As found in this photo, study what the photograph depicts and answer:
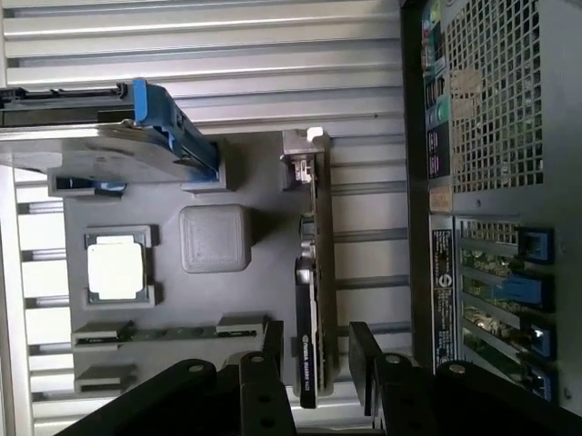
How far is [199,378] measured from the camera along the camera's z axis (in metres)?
0.092

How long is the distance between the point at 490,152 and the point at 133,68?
0.277 metres

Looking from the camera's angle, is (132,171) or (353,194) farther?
(353,194)

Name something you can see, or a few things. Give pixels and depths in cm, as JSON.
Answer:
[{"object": "upright card", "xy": [318, 272], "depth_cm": 22.0}]

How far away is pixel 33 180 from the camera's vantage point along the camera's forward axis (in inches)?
11.56

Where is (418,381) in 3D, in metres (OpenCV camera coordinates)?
(0.033, 0.041, 0.092)

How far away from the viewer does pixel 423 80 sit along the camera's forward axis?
27.6cm

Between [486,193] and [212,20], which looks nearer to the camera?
[486,193]

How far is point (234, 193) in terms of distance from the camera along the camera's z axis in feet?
0.947

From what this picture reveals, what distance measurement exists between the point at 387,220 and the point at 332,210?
0.047m

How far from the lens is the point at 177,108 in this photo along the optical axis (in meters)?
0.163

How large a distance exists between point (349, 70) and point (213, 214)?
0.679ft

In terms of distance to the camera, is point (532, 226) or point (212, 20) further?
point (212, 20)

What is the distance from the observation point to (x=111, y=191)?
281 millimetres

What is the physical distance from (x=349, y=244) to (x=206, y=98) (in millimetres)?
170

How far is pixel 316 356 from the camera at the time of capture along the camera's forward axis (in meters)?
0.219

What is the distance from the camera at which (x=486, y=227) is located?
20.7cm

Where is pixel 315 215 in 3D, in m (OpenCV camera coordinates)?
(0.015, -0.004, 0.214)
